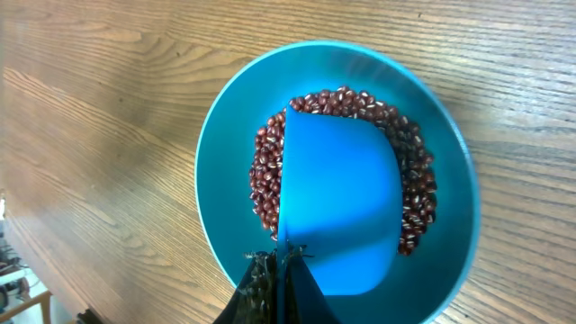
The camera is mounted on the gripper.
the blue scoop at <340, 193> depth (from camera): 4.0 inches.
